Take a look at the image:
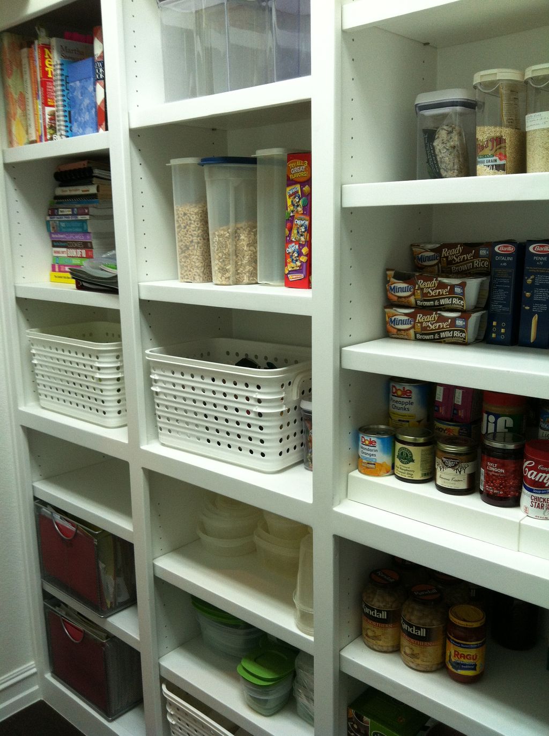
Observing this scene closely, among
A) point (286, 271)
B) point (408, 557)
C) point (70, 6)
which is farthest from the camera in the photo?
point (70, 6)

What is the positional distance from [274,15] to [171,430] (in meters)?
0.94

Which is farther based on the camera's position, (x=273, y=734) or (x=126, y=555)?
(x=126, y=555)

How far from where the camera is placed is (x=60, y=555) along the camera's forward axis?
2027mm

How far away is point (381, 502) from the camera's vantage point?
1216 millimetres

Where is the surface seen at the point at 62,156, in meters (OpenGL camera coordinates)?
(-0.60, 0.60, -1.81)

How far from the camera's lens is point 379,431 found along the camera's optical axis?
1275mm

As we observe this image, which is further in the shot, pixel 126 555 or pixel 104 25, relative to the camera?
pixel 126 555

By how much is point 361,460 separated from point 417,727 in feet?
1.94

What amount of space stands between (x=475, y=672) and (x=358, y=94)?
3.54 ft

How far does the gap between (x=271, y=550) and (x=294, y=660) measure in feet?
0.89

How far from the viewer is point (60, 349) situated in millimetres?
1867

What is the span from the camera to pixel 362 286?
1233mm

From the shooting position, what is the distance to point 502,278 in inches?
45.9

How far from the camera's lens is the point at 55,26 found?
6.19 ft

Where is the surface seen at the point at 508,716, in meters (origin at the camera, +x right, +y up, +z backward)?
(0.41, -0.61, -1.12)

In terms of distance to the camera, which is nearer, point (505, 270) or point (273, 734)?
point (505, 270)

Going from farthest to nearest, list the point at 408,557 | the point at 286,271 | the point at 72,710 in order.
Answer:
the point at 72,710
the point at 286,271
the point at 408,557

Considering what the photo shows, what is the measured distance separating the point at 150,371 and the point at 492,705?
3.38ft

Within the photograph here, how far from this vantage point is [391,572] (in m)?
1.35

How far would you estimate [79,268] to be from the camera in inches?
70.7

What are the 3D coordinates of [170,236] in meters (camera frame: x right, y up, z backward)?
(-0.27, 0.34, -1.64)

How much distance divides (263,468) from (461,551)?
49 centimetres
